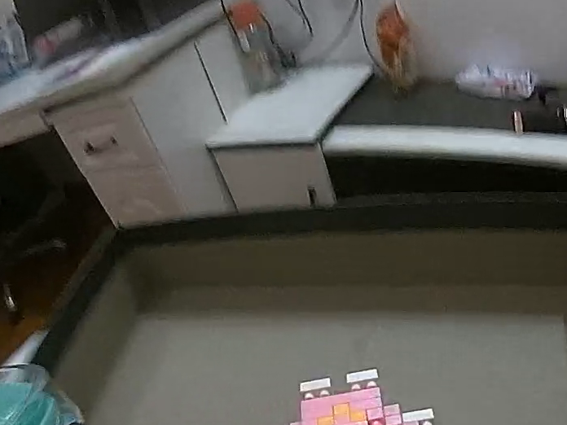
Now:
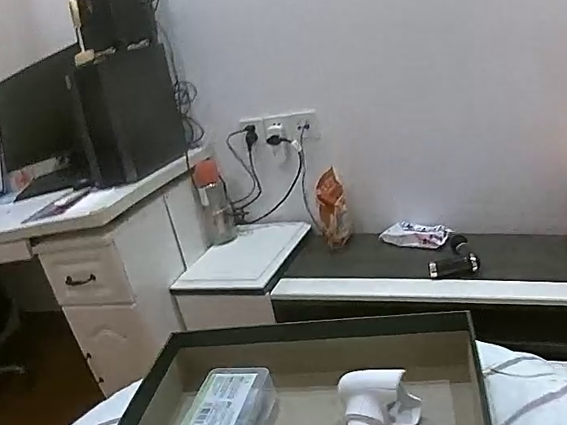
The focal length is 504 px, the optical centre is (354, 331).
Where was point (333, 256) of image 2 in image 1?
[399, 103]
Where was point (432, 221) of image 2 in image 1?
[515, 64]
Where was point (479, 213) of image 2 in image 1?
out of view
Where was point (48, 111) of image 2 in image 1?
out of view
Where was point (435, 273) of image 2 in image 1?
[521, 125]
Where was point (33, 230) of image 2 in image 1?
[46, 101]
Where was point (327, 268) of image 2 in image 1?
[393, 115]
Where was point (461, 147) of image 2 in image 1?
out of view
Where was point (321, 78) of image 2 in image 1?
out of view
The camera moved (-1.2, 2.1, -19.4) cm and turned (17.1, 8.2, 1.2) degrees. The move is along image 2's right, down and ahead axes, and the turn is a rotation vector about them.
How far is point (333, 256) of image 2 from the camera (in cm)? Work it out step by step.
Same point in image 1: (399, 103)
Lens distortion: too large to triangulate
Depth by eye ≈ 138.9 cm
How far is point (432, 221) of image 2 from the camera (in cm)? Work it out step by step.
Same point in image 1: (515, 64)
Lens distortion: too large to triangulate
Depth by eye ≈ 144.2 cm
